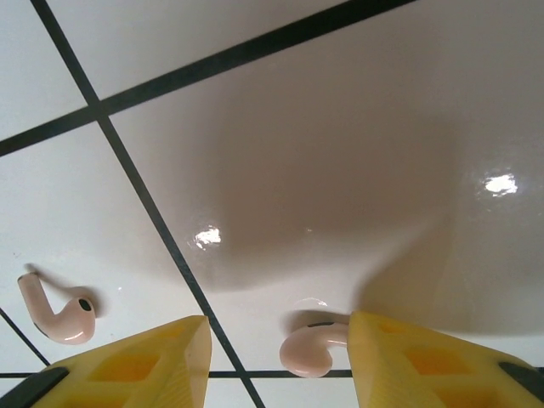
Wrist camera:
1. Scanning the photo from top to bottom, do you reach the earbud at <70, 326> after the white floor tile at <40, 93>?
yes
2. If the robot turns its camera a little to the left, does the earbud at <70, 326> move toward the middle of the view?
yes
3. If the photo were rotated a quarter turn counterclockwise, would the white floor tile at <40, 93> end up nearer the bottom or top?
bottom
4. If y counts upward from the bottom of the image, does max(y of the white floor tile at <40, 93>, y of the earbud at <70, 326>) equal the y of the white floor tile at <40, 93>?
yes
